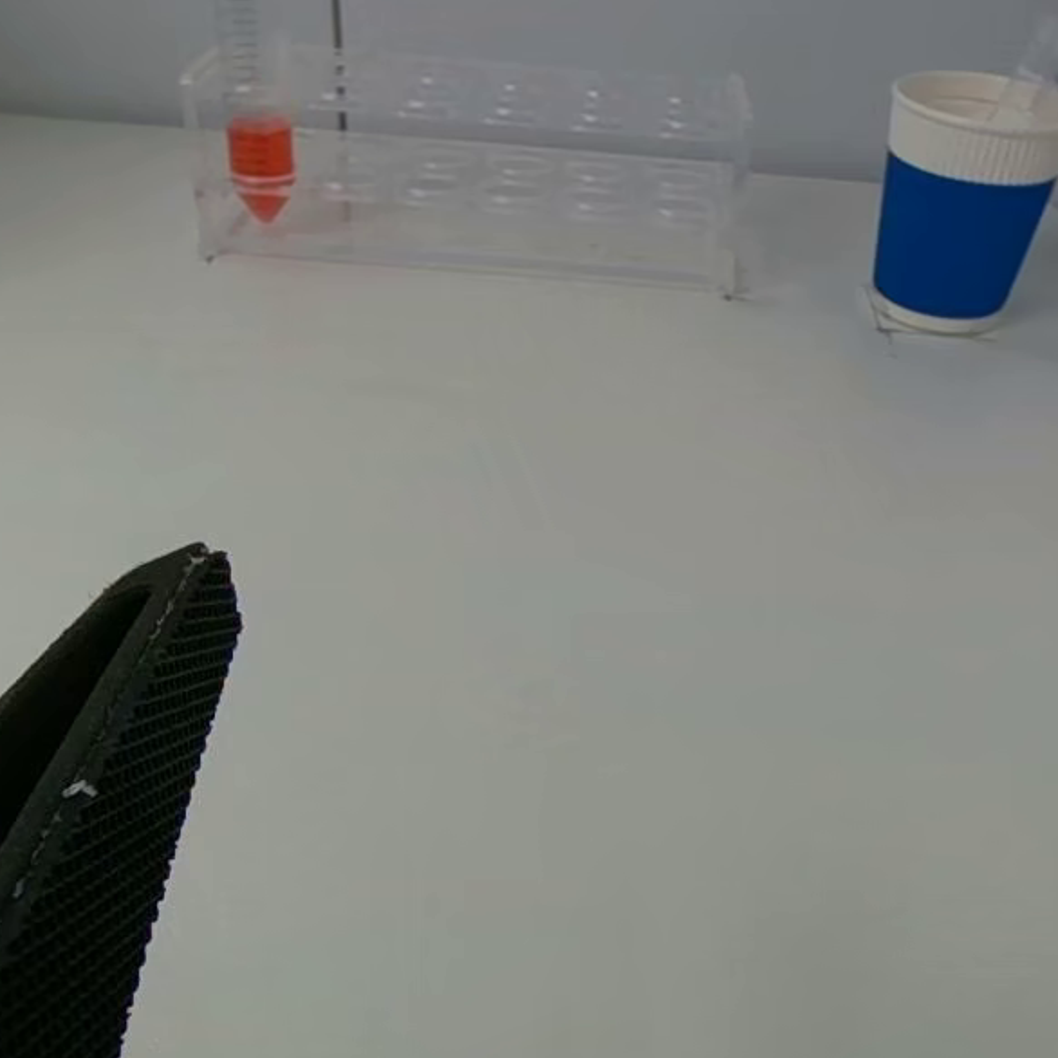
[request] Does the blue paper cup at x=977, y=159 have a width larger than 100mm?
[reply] No.
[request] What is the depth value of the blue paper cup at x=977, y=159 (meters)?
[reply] About 0.454m.
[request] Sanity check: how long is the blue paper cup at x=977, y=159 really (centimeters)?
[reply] About 10.9cm.
